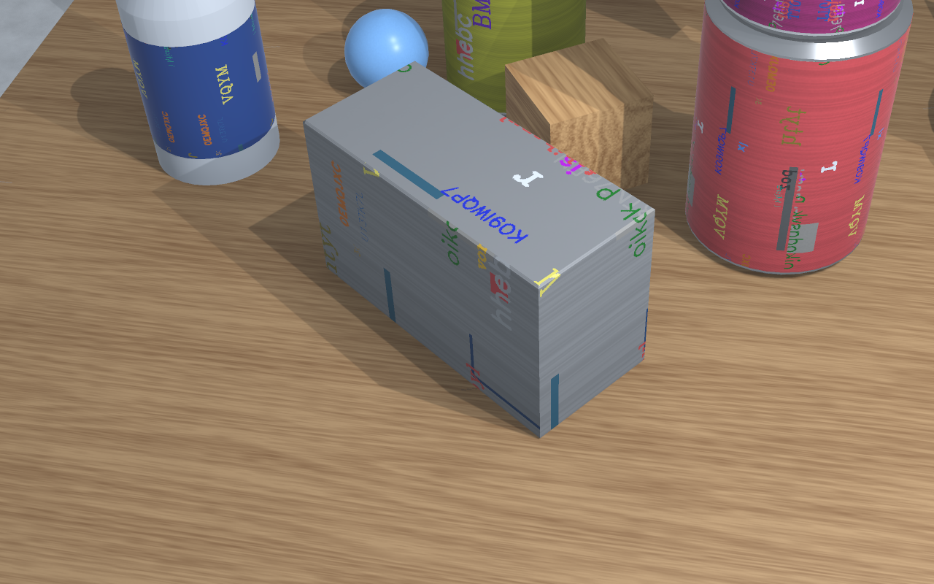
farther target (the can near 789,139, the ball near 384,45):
the ball
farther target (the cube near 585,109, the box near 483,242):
the cube
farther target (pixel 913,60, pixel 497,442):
pixel 913,60
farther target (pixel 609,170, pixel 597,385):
pixel 609,170
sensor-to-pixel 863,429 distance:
466 mm
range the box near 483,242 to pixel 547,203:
29 mm
